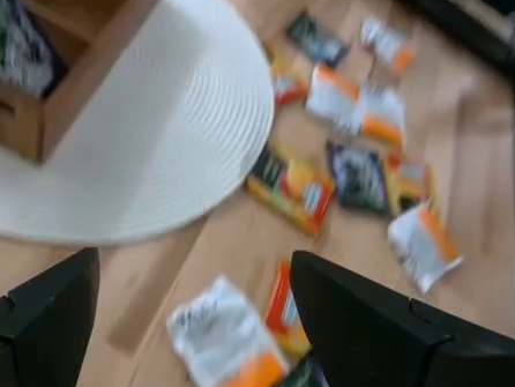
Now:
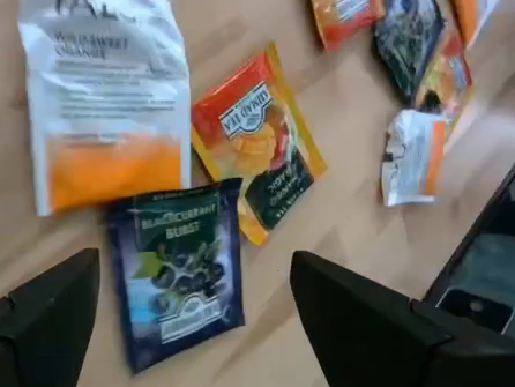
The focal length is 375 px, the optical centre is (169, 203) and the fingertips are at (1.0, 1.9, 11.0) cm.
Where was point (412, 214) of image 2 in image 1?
[452, 281]
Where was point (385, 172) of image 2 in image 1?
[407, 270]
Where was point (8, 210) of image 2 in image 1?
out of view
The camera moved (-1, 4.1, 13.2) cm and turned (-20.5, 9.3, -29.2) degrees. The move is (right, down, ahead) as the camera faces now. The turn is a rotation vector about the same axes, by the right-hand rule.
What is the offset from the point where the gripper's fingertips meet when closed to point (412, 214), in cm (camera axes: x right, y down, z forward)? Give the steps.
Same point in image 1: (452, 281)
Lens distortion: small
Without the rotation = (452, 281) rotated by (20.5, -9.3, 29.2) degrees = (324, 246)
Shift in x = 324 - 412 = -88 px
Pixels from centre = 324 - 169 = 155 px
Depth = (focal length * move right - pixels from centre * move ahead) / shift = (375 * (-1) - 155 * 13.2) / (-88) = (-375 - 2046) / (-88) = -2421 / (-88) = 27.5 cm
Right of the camera: about 18.1 cm
Down from the camera: about 0.8 cm
Offset = (right, down, depth) - fingertips = (18.1, 0.8, 27.5) - (1.0, 1.9, 11.0) = (17.1, -1.1, 16.5) cm
Would the fingertips close on that exact spot? no
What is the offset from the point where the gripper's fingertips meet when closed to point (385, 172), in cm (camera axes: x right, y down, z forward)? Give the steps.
Same point in image 1: (407, 270)
Lens distortion: small
Without the rotation = (407, 270) rotated by (20.5, -9.3, 29.2) degrees = (300, 221)
Shift in x = 300 - 385 = -85 px
Pixels from centre = 300 - 169 = 131 px
Depth = (focal length * move right - pixels from centre * move ahead) / shift = (375 * (-1) - 131 * 13.2) / (-85) = (-375 - 1729.2) / (-85) = -2104.2 / (-85) = 24.8 cm
Right of the camera: about 14.5 cm
Down from the camera: about -2.1 cm
Offset = (right, down, depth) - fingertips = (14.5, -2.1, 24.8) - (1.0, 1.9, 11.0) = (13.5, -4.0, 13.8) cm
Would the fingertips close on that exact spot? no
